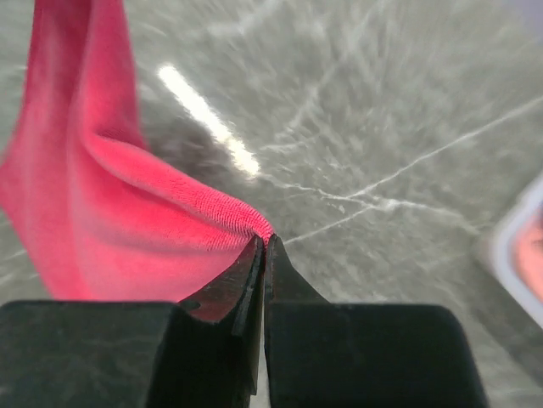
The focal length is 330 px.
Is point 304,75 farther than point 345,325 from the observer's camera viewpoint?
Yes

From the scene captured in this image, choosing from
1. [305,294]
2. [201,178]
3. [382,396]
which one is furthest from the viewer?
[201,178]

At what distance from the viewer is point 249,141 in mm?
373

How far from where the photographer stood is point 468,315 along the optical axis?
361mm

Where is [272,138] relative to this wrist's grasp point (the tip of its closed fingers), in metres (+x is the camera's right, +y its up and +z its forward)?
(-0.001, 0.089, 0.224)

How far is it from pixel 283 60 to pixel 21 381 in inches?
15.58

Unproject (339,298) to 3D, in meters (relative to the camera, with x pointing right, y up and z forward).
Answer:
(0.067, -0.104, 0.360)

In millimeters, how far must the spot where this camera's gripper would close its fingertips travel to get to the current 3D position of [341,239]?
230

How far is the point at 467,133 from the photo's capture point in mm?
379

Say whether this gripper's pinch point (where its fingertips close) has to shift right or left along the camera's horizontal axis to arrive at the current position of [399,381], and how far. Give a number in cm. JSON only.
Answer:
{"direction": "right", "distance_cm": 1.6}

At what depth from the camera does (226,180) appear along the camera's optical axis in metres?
0.368

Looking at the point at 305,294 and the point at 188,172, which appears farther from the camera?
the point at 188,172

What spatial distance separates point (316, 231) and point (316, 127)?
0.116 metres

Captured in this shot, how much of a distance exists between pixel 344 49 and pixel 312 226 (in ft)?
0.681

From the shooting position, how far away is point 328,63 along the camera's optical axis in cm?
38.3

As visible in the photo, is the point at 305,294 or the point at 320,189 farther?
the point at 320,189

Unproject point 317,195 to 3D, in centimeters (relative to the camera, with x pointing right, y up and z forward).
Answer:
(4.4, 0.7, 36.9)

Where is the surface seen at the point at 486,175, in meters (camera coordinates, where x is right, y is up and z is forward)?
(0.237, 0.030, 0.375)

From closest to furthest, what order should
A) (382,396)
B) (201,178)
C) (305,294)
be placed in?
(382,396), (305,294), (201,178)

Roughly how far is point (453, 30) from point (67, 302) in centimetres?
47.4

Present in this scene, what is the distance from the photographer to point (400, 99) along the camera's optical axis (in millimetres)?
381

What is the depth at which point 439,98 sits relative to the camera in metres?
0.382

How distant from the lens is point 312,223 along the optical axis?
0.366 metres

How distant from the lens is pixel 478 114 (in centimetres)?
38.2

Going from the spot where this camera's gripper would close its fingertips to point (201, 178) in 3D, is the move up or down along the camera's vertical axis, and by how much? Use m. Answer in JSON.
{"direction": "up", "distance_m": 0.045}

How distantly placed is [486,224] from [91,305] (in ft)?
1.381

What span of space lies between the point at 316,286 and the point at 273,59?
0.259 metres
